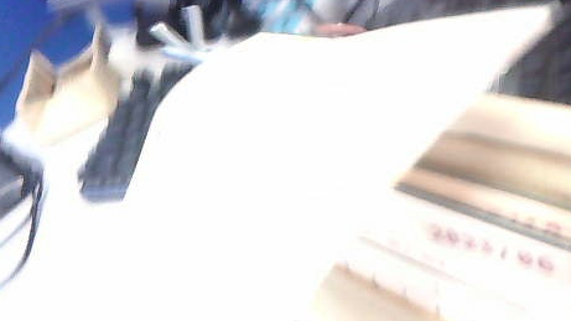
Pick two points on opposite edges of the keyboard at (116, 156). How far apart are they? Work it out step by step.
Actual size: about 13.1 cm
Endpoints: (93, 200), (159, 75)
Size in pixels = sqrt((159 - 93)^2 + (200 - 75)^2) = 141 px
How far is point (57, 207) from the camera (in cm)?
50.5
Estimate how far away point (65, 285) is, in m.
0.42
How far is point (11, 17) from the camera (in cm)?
66.3
